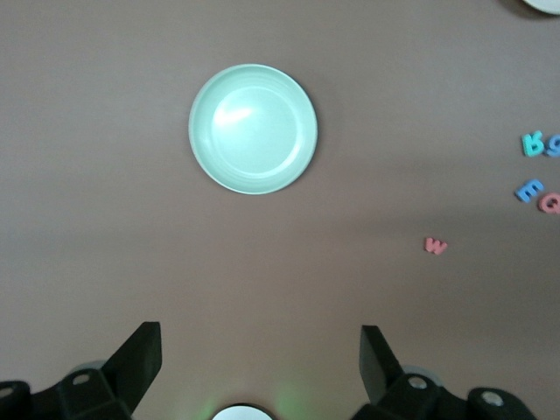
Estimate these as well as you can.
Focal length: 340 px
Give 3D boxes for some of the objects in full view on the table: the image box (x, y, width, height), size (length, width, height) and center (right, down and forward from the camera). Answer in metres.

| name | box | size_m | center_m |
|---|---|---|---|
| mint green plate | [189, 64, 129, 130] | [0.198, 0.196, 0.022] | [-0.043, -0.126, 0.549] |

